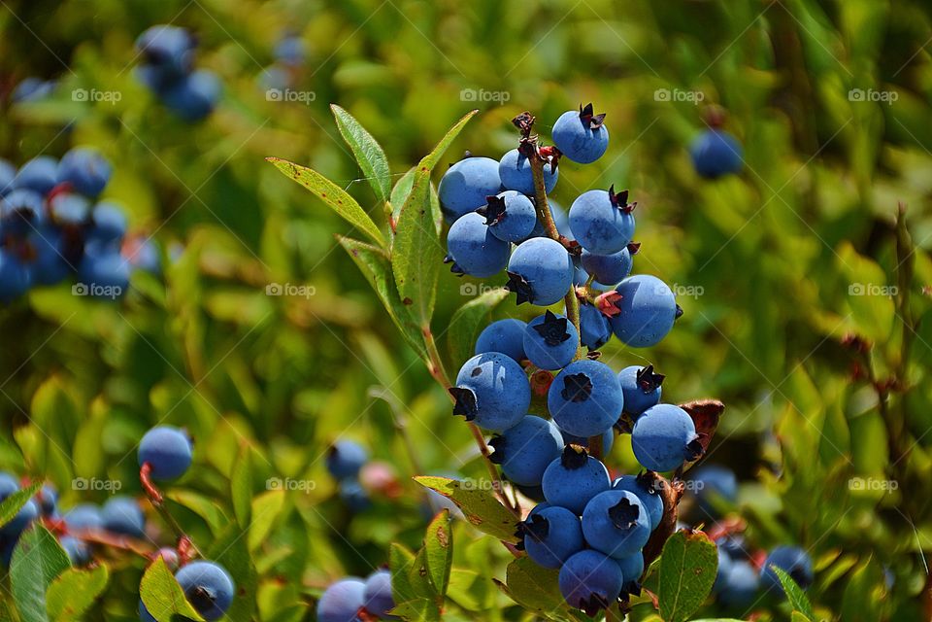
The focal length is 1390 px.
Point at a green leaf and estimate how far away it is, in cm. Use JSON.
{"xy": [420, 236], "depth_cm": 18.3}
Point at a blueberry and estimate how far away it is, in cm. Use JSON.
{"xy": [491, 392], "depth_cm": 17.5}
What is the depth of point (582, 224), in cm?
17.9
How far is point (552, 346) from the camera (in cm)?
17.5
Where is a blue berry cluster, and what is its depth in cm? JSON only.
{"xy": [555, 362], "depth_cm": 17.6}
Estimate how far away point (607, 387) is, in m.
0.17
